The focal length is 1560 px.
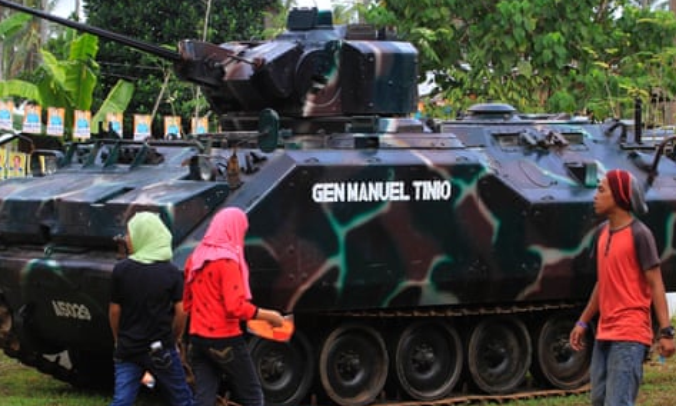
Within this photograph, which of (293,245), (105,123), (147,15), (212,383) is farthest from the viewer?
(147,15)

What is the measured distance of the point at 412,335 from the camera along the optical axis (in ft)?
42.8

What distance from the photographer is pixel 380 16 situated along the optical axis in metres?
23.2

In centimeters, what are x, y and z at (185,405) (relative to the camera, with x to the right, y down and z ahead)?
(-94, 125, 961)

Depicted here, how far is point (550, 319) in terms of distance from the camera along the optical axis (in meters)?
13.9

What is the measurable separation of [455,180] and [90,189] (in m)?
2.93

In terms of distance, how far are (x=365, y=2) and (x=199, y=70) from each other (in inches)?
540

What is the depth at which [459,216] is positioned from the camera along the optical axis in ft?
41.9

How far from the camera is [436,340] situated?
13.3 meters

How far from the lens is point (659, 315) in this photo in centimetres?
853

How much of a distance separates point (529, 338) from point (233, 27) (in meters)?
15.0

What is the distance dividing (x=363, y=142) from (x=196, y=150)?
1344 mm

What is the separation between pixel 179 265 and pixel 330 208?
1409 mm

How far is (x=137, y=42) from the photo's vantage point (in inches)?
523

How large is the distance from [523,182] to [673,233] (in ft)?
5.41

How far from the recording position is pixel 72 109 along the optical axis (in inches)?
810

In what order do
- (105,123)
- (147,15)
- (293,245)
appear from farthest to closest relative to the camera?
(147,15) → (105,123) → (293,245)

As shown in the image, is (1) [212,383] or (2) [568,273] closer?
(1) [212,383]

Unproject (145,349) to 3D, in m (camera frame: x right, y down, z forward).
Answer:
(-1.16, 0.88, 9.40)

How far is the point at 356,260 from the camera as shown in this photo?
12197 mm

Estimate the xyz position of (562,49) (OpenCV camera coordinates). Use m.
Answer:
(3.29, -2.25, 22.92)

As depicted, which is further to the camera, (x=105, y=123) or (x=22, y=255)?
(x=105, y=123)

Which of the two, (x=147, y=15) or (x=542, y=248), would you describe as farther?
(x=147, y=15)
